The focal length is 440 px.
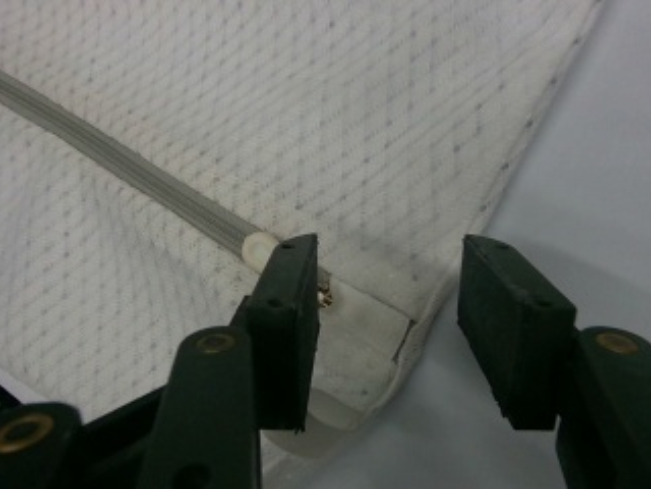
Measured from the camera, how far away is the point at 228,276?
0.138m

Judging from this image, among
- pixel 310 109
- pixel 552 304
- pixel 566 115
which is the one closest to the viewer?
pixel 552 304

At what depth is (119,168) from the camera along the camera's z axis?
0.164 m

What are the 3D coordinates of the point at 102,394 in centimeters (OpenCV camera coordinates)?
(-7.4, 5.0, 15.3)

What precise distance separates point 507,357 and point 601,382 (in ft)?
0.052

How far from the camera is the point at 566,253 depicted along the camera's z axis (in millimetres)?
121

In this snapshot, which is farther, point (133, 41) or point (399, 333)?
point (133, 41)

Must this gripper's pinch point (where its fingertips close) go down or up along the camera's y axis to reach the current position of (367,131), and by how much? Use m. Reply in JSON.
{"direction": "up", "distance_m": 0.043}

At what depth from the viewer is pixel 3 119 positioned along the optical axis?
0.180 m

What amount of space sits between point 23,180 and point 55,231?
1.02 inches

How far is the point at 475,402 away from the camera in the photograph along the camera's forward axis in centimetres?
12.7

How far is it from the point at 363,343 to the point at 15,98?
16.6 centimetres

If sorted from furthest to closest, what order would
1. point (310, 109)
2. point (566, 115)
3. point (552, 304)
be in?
point (310, 109) > point (566, 115) > point (552, 304)

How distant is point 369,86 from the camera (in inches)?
5.67

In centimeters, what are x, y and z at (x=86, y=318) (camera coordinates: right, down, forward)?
(-8.5, 2.6, 16.2)

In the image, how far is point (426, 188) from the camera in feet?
0.443

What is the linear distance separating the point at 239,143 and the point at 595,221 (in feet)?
0.376

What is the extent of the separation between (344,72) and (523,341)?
0.361 ft

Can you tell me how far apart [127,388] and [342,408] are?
0.235 ft

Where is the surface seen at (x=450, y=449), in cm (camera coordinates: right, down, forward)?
(3.7, 6.1, 12.8)

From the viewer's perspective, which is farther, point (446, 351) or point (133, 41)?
point (133, 41)

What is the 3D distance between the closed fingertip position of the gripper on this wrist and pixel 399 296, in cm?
2.6

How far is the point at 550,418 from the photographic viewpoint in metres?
0.072

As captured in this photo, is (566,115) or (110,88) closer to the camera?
(566,115)

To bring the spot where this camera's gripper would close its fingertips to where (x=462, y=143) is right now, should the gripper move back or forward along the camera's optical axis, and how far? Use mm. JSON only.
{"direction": "forward", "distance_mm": 22}

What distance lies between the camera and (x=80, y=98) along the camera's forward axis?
0.575 ft

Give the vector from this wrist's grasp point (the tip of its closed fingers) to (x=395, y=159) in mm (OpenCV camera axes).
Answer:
(6, -33, 27)
